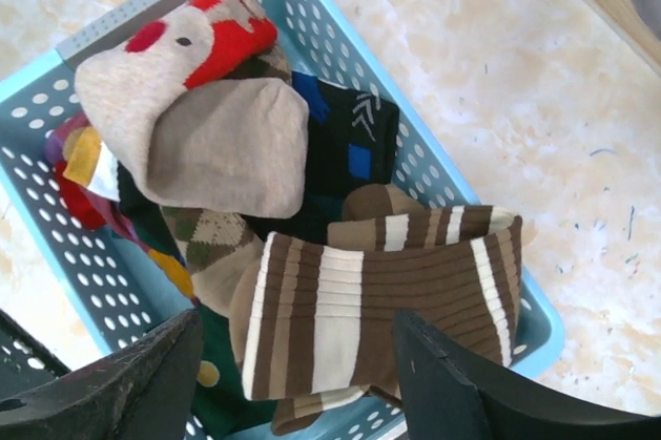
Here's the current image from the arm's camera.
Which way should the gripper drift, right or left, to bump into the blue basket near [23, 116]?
left
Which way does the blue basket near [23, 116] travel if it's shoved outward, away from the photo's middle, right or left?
left
